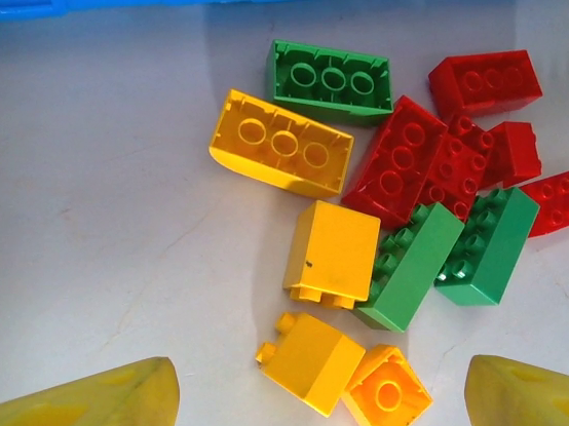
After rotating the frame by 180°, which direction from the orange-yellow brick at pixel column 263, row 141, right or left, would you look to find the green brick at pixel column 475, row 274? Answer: Left.
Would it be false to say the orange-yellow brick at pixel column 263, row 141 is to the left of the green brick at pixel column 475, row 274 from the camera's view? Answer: No.
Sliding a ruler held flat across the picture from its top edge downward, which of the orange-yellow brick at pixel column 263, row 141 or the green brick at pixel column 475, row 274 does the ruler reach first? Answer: The orange-yellow brick.
